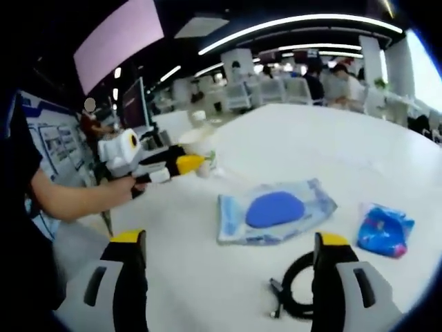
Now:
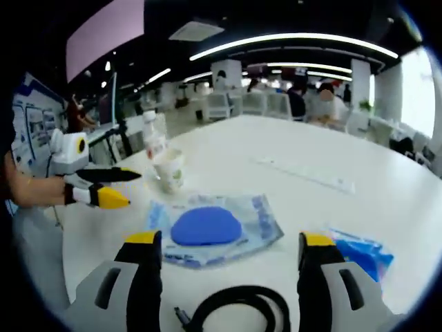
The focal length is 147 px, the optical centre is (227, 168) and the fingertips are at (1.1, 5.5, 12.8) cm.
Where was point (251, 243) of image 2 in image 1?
[314, 216]
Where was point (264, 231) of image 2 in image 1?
[322, 206]
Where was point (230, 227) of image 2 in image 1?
[295, 207]
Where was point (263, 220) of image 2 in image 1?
[320, 198]
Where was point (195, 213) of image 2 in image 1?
[264, 199]
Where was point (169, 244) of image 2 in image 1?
[247, 228]
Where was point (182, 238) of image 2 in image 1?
[257, 222]
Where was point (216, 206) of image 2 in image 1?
[280, 191]
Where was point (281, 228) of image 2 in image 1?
[335, 202]
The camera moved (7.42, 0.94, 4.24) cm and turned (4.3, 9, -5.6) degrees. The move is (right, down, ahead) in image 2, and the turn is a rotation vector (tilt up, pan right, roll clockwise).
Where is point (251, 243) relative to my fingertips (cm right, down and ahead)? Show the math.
Same point in image 1: (314, 216)
Lens distortion: too large to triangulate
Estimated depth ≈ 18.3 cm
Right of the camera ≈ 3.2 cm
Down from the camera ≈ 10.3 cm
From the fingertips = (right, down, depth) − fingertips = (3.2, 10.3, 18.3) − (1.1, 5.5, 12.8) = (2.1, 4.8, 5.5) cm
Between the fingers? no
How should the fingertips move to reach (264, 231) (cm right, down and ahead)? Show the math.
Same point in image 1: (322, 206)
Lens distortion: too large to triangulate
Estimated depth ≈ 19.1 cm
Right of the camera ≈ 5.2 cm
Down from the camera ≈ 8.9 cm
From the fingertips = (right, down, depth) − fingertips = (5.2, 8.9, 19.1) − (1.1, 5.5, 12.8) = (4.1, 3.4, 6.3) cm
Between the fingers? no
